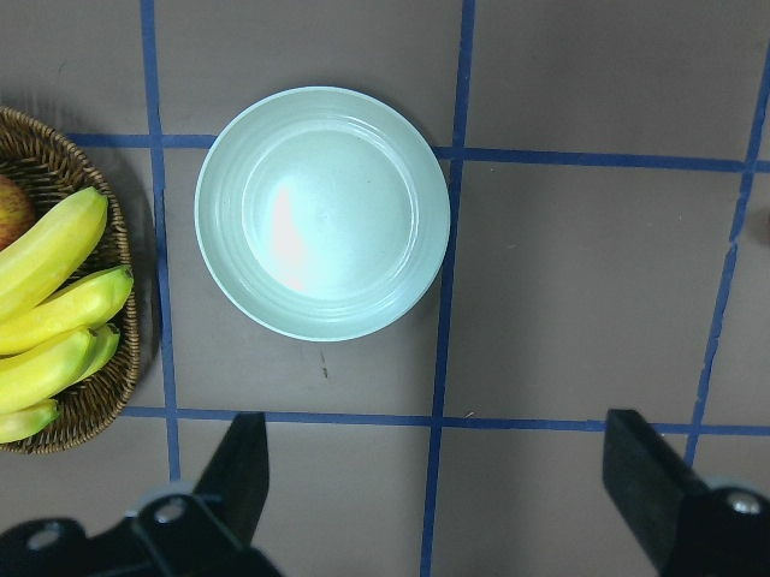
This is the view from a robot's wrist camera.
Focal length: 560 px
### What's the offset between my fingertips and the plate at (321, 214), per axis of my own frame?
Left 77 millimeters, up 35 millimeters, forward 305 millimeters.

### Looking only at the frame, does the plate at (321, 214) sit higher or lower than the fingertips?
Higher.

